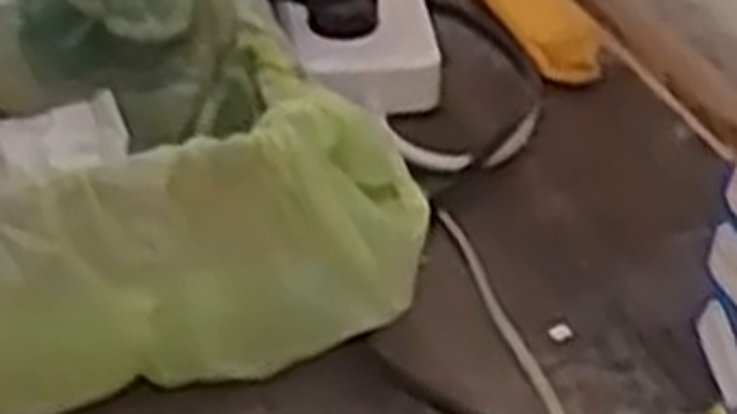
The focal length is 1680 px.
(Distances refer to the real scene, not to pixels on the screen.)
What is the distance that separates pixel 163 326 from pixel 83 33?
0.489 ft

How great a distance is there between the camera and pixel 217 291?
66.3cm

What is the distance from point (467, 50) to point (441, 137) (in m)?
0.072

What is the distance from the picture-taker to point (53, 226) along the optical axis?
603mm

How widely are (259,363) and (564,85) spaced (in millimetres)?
271

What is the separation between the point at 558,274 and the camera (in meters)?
0.741

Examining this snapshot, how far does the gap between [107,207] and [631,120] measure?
0.311 meters

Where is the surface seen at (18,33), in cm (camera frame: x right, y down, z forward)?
(-14.8, -7.4, 70.7)

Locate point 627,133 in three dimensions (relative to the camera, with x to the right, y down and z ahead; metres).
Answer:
(0.125, -0.036, 0.828)

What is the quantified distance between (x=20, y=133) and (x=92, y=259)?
136mm

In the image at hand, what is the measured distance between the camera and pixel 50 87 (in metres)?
0.718

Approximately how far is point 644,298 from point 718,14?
540 millimetres

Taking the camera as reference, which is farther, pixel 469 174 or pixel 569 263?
pixel 469 174

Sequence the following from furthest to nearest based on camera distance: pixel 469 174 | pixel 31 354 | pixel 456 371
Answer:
pixel 469 174 > pixel 456 371 > pixel 31 354

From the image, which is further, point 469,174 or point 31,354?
point 469,174

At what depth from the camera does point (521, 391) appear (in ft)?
2.228

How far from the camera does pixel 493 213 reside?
0.807m

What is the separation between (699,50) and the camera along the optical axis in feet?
0.652

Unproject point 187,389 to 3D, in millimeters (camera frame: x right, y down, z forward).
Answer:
(-73, 73, 671)

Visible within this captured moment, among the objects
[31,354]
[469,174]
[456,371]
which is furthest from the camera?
[469,174]

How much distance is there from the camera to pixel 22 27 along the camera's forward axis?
0.708 m

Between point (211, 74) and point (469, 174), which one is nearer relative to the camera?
point (211, 74)

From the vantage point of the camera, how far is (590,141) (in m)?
0.829
